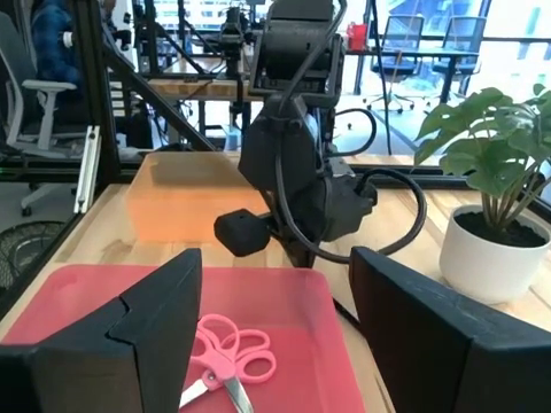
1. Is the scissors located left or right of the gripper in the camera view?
Left.
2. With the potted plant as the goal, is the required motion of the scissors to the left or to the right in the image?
Right.
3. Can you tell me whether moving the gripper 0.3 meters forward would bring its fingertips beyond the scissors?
Yes.
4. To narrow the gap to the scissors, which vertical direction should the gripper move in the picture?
Down.
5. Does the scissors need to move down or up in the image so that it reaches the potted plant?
Up.
